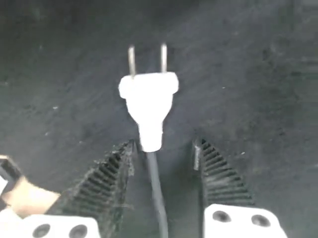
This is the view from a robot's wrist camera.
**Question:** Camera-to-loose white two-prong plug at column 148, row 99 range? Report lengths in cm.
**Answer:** 10.4 cm.

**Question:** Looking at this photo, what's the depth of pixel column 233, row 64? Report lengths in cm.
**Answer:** 10.5 cm.

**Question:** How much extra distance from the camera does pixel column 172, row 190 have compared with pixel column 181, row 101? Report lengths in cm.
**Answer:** 2.4 cm.

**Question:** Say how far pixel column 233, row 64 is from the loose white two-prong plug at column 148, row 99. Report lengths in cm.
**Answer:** 4.3 cm.

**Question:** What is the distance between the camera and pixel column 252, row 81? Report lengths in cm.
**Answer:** 10.9 cm.

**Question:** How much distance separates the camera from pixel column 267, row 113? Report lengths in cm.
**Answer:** 11.7 cm.

